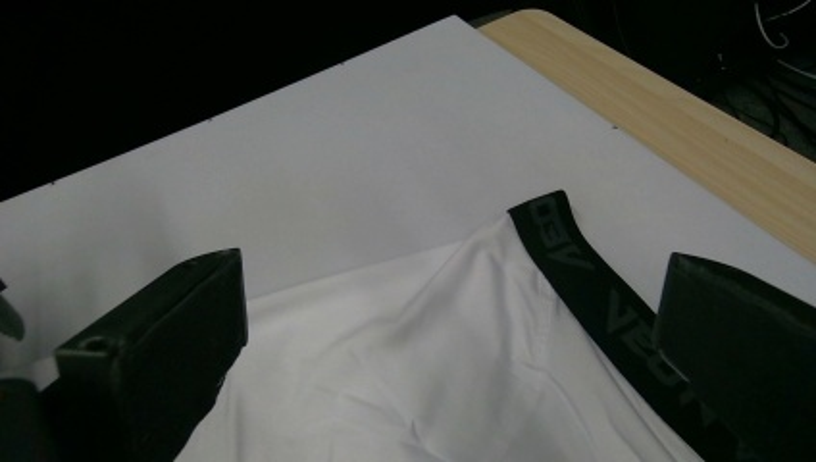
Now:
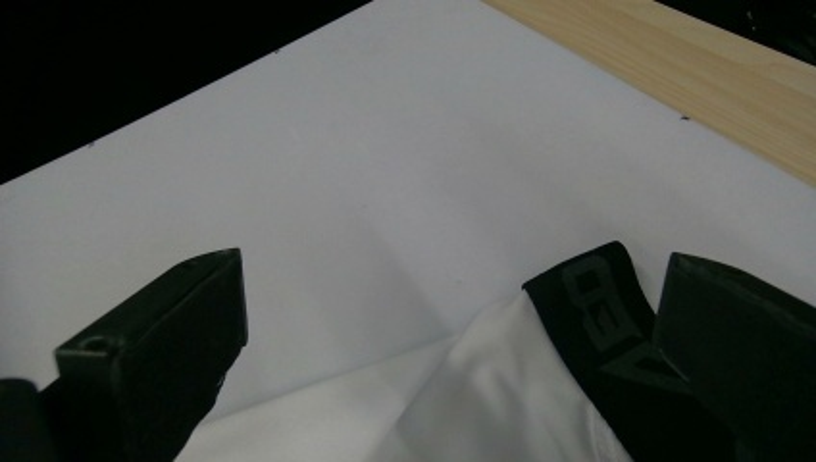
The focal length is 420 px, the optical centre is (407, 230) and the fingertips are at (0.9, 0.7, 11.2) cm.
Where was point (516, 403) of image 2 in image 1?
[500, 271]
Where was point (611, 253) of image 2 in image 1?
[557, 196]
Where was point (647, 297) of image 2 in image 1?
[577, 224]
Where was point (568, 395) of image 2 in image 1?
[529, 266]
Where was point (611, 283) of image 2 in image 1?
[555, 212]
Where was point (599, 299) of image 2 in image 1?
[549, 220]
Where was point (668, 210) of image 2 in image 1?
[595, 179]
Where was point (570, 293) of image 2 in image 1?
[533, 216]
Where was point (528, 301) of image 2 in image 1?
[509, 218]
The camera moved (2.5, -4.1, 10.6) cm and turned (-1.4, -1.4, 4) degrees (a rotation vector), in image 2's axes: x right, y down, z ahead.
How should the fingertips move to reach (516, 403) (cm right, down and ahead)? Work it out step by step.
Match in image 1: (500, 271)
Lens distortion: small
Corrected for the turn = (500, 271) rotated by (1.4, 1.4, -4) degrees = (513, 254)
Disparity in y = 254 − 403 = -149 px
Pixels from centre = 254 − 230 = 24 px
Depth = (focal length × move down − pixels from centre × move ahead) ÷ disparity = (420 × (-4.1) − 24 × 10.6) ÷ (-149) = (-1722 − 254.4) ÷ (-149) = -1976.4 ÷ (-149) = 13.3 cm
Right of the camera = (x − centre x) × depth ÷ focal length = (516 − 407) × 13.3 ÷ 420 = 3.5 cm
Down from the camera = (y − centre y) × depth ÷ focal length = (403 − 230) × 13.3 ÷ 420 = 5.5 cm
From the fingertips = (right, down, depth) − fingertips = (3.5, 5.5, 13.3) − (0.9, 0.7, 11.2) = (2.6, 4.8, 2.1) cm
Would the fingertips close on that exact spot? no
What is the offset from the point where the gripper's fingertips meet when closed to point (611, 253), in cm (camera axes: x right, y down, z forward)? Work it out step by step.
Match in image 1: (557, 196)
Lens distortion: small
Corrected for the turn = (557, 196) rotated by (1.4, 1.4, -4) degrees = (566, 174)
Disparity in y = 174 − 253 = -79 px
Pixels from centre = 174 − 230 = -56 px
Depth = (focal length × move down − pixels from centre × move ahead) ÷ disparity = (420 × (-4.1) − (-56) × 10.6) ÷ (-79) = (-1722 − (-593.6)) ÷ (-79) = -1128.4 ÷ (-79) = 14.3 cm
Right of the camera = (x − centre x) × depth ÷ focal length = (611 − 407) × 14.3 ÷ 420 = 6.9 cm
Down from the camera = (y − centre y) × depth ÷ focal length = (253 − 230) × 14.3 ÷ 420 = 0.8 cm
From the fingertips = (right, down, depth) − fingertips = (6.9, 0.8, 14.3) − (0.9, 0.7, 11.2) = (6.0, 0.1, 3.1) cm
Would the fingertips close on that exact spot? no
